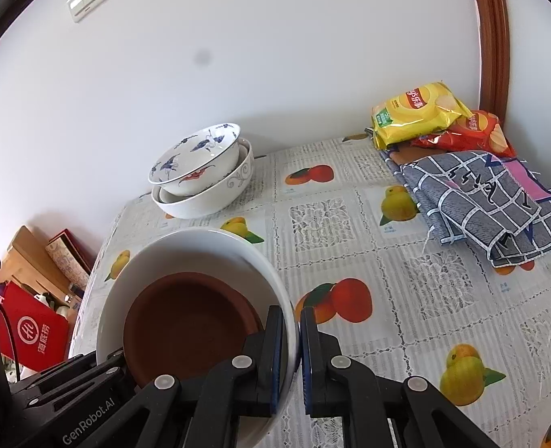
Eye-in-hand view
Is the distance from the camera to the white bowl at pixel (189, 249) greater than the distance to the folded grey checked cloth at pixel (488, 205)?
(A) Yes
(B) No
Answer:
(B) No
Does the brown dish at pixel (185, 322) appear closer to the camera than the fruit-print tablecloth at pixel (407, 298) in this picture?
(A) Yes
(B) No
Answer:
(A) Yes
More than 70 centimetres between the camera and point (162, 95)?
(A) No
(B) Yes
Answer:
(A) No
